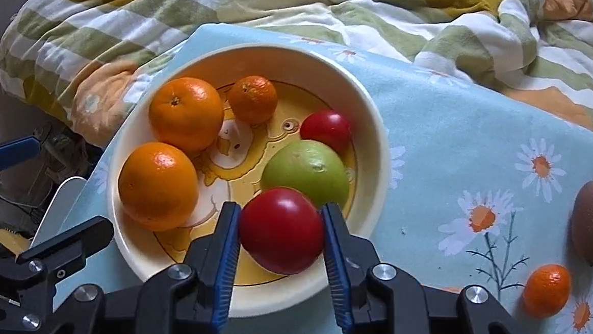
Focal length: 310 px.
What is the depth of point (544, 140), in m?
0.194
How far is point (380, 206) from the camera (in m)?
0.169
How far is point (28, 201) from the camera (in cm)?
99.5
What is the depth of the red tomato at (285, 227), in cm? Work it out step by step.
Physical span ≈ 2.8 cm
Opposite edges: (252, 257), (312, 204)
Span in the image = √((312 - 252)² + (257 - 204)²) = 80 px
Distance from the camera = focal length × physical span / span in the image = 310 × 2.8 / 80 = 10.8 cm
